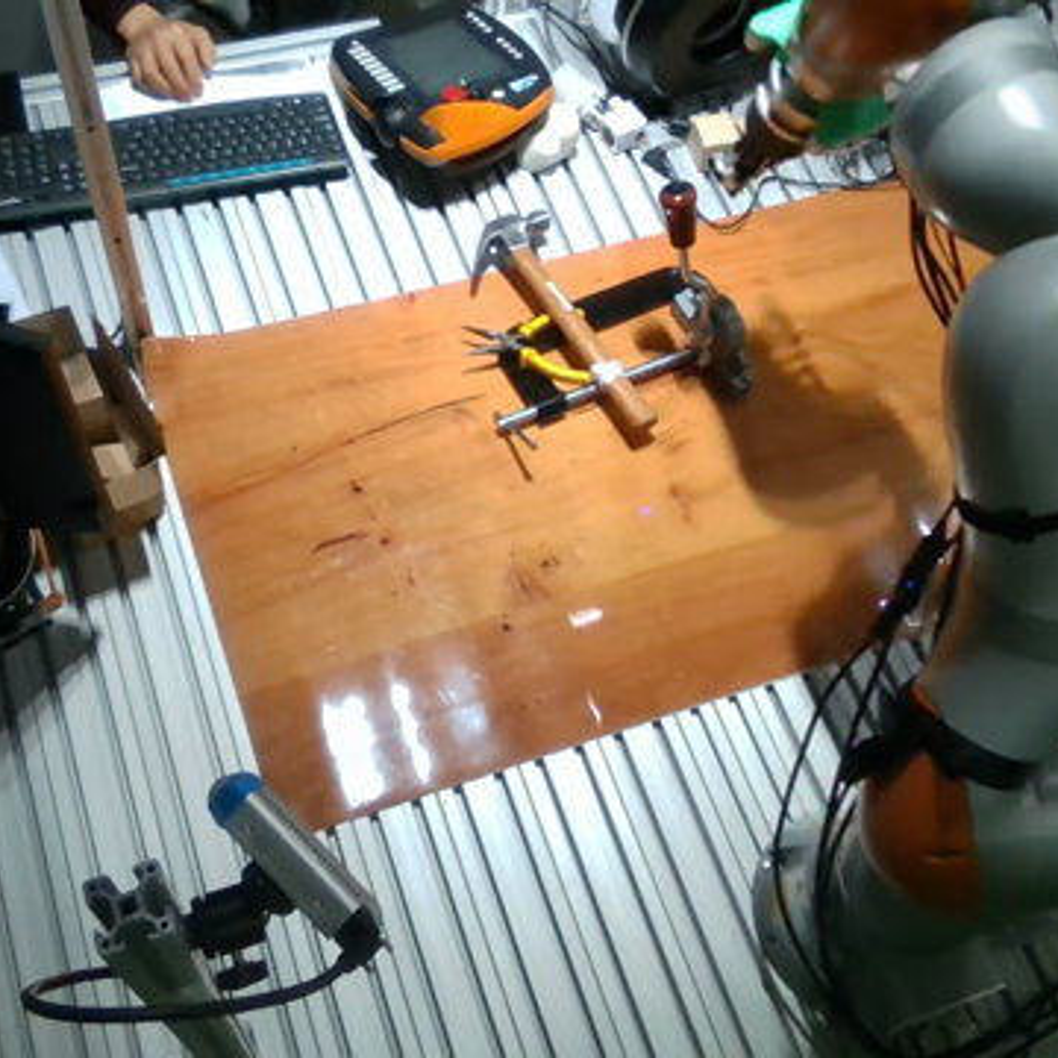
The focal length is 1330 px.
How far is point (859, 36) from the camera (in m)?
1.08
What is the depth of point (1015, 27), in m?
0.94
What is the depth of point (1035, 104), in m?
0.91
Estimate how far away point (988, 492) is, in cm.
87.4
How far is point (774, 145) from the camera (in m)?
1.29
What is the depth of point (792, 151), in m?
1.29
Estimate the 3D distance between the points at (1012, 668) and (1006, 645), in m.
0.02
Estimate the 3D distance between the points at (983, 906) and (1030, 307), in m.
0.44
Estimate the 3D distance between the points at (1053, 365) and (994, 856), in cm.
36.2
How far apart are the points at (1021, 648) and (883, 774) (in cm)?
14.4
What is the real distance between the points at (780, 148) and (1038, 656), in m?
0.60
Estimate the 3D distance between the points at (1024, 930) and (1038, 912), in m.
0.02
